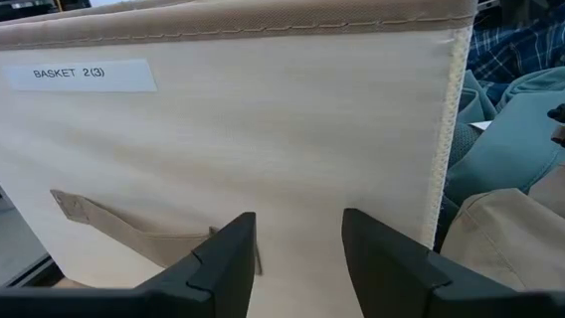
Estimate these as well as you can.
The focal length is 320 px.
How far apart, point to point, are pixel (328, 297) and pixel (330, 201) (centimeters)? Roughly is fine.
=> Just about 5 centimeters.
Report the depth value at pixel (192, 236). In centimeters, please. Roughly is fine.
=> About 15 centimeters from the camera.
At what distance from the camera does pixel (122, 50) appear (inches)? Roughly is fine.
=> Somewhere near 4 inches.
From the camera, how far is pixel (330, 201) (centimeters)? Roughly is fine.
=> The camera is 11 centimeters from pixel (330, 201).
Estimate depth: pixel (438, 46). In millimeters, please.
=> Roughly 75 millimeters from the viewpoint.
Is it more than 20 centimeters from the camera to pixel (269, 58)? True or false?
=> false
